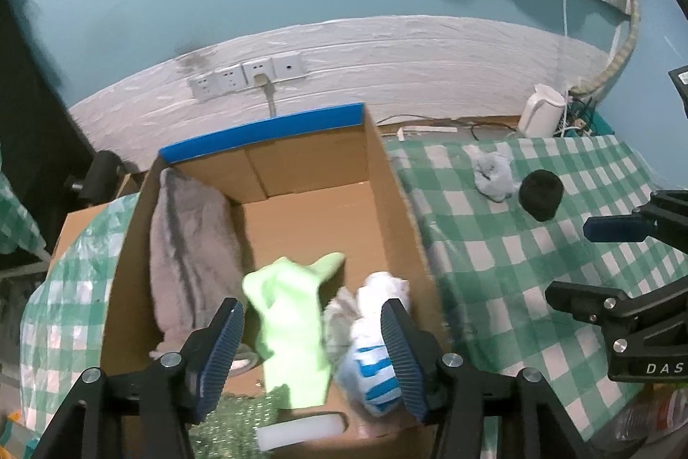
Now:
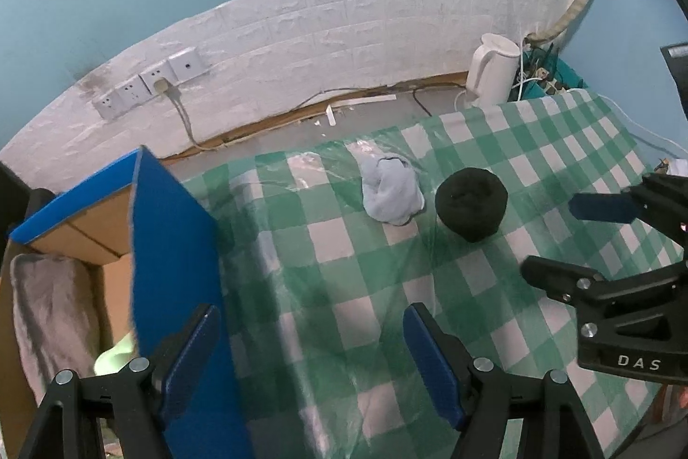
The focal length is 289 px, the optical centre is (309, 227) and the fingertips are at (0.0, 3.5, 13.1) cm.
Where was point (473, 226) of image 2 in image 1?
[543, 206]
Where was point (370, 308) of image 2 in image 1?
[486, 249]
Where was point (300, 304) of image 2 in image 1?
[446, 237]
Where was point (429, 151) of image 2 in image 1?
[512, 160]
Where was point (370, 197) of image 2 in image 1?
[481, 180]
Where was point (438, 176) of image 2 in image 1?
[518, 176]
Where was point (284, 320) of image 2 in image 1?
[438, 246]
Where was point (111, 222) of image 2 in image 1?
[292, 160]
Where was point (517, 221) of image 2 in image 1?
[565, 214]
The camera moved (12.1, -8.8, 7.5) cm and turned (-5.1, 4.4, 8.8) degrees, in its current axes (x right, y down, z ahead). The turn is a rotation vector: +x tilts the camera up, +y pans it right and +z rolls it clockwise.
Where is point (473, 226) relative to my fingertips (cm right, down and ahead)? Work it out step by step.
Same point in image 1: (543, 206)
Lens distortion: too large to triangulate
Depth by eye ~ 19.5 cm
Right of the camera ~ 12.5 cm
Down from the camera ~ -0.1 cm
From the fingertips = (right, down, depth) - fingertips = (12.5, -0.1, 19.5) - (0.0, 3.5, 13.1) = (12.5, -3.6, 6.4) cm
If I closed now, would that point be between the fingertips? no
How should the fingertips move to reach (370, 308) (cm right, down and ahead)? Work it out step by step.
Same point in image 1: (486, 249)
Lens distortion: noticeable, but triangulation still works here
With the camera's turn undone = (486, 249) rotated by (5.1, -4.4, -8.8) degrees = (456, 198)
Parallax in y = 198 - 308 = -110 px
Pixels from centre = 198 - 227 = -29 px
Depth = (focal length * move down - pixels from centre * move ahead) / parallax = (289 * (-8.8) - (-29) * 7.5) / (-110) = (-2543.2 - (-217.5)) / (-110) = -2325.7 / (-110) = 21.1 cm
Right of the camera ~ 4.6 cm
Down from the camera ~ 6.1 cm
From the fingertips = (right, down, depth) - fingertips = (4.6, 6.1, 21.1) - (0.0, 3.5, 13.1) = (4.6, 2.6, 8.0) cm
If I closed now, would that point be between the fingertips? no
